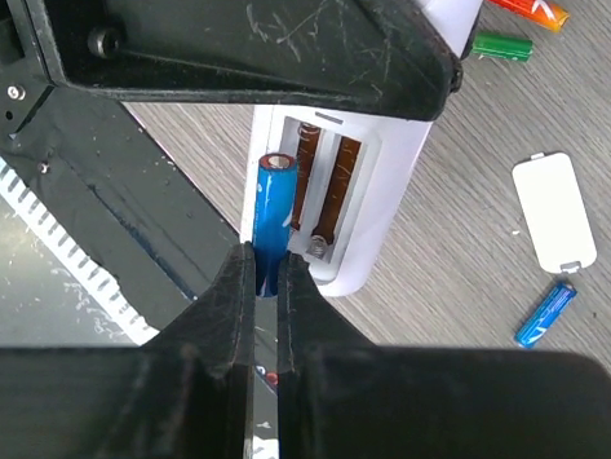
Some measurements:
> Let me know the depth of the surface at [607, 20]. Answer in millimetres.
approximately 231 millimetres
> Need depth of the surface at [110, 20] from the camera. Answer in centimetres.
approximately 10.5 centimetres
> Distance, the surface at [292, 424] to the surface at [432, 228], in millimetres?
approximately 246 millimetres
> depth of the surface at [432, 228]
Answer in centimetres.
approximately 28.8 centimetres
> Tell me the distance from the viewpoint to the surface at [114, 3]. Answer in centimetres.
approximately 10.2 centimetres
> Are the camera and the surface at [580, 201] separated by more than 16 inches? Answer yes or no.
no
